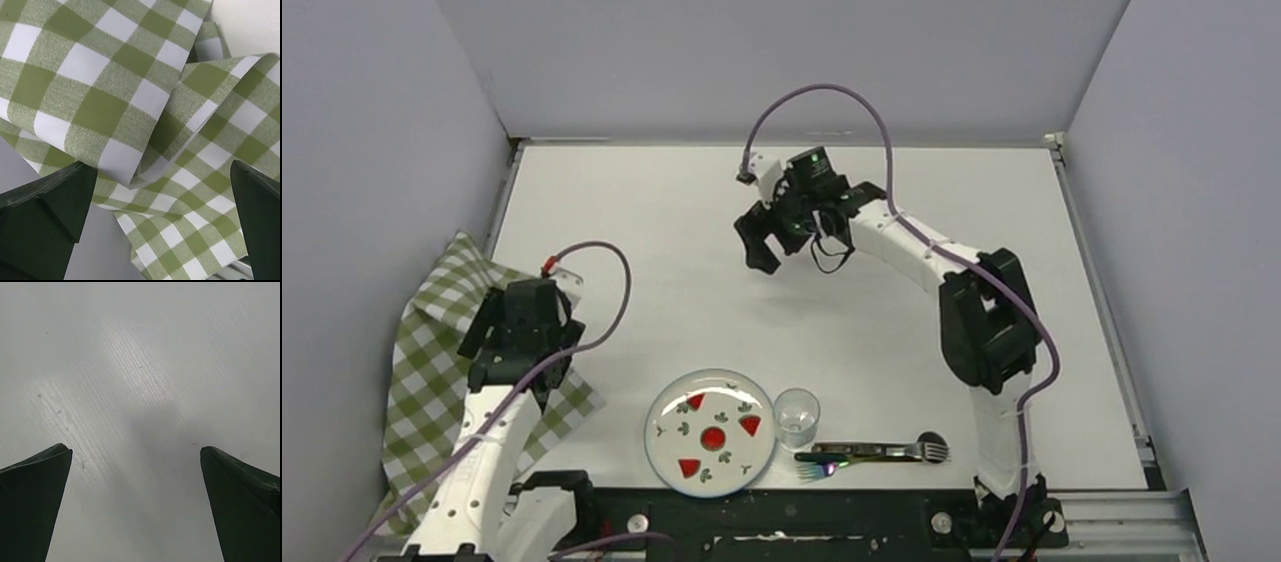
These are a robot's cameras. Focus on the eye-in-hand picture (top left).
1. Can you confirm the jaws are lined up with the folded cloth located at (155, 111) to within 0.4 inches? Answer yes or no.
No
